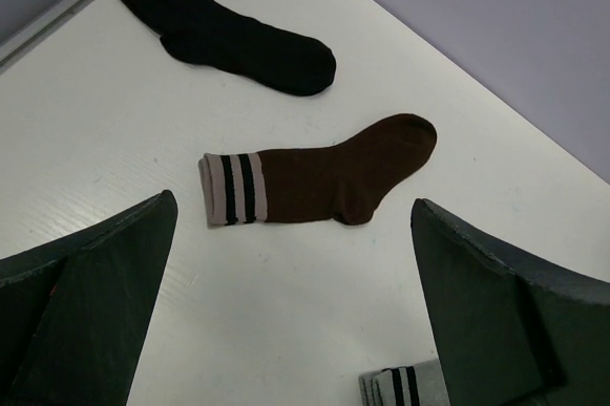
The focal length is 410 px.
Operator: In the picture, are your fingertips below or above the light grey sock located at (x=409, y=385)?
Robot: above
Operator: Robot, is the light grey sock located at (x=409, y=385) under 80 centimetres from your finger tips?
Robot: yes
